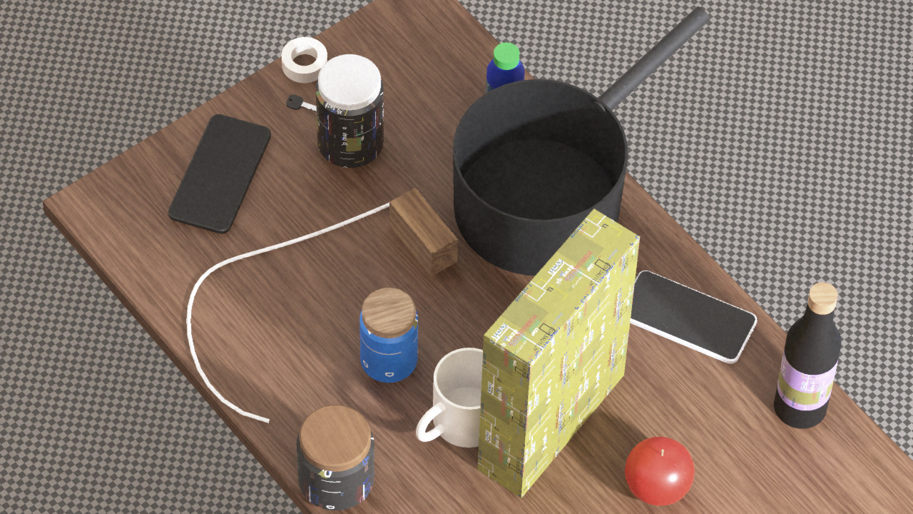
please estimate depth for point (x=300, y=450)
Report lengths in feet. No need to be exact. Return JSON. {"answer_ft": 11}
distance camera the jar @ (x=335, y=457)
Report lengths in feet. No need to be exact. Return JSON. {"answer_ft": 11}
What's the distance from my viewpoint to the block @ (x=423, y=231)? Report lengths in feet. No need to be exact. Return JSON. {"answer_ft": 12}
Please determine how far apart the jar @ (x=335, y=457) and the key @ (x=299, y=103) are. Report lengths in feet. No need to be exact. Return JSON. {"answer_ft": 2}
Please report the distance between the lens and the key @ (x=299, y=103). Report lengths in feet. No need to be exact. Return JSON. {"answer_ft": 13}
